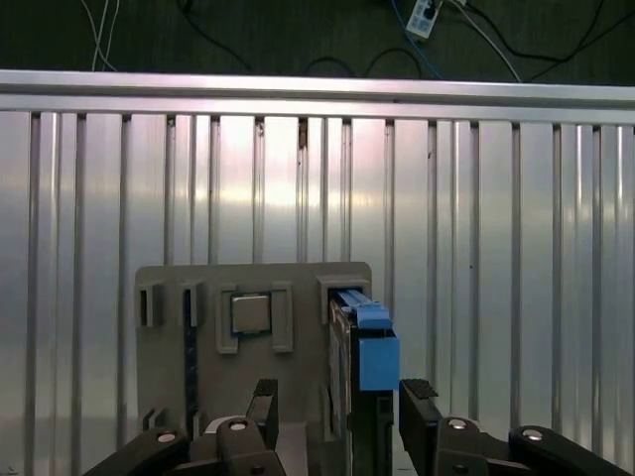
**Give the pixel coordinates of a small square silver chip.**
250,313

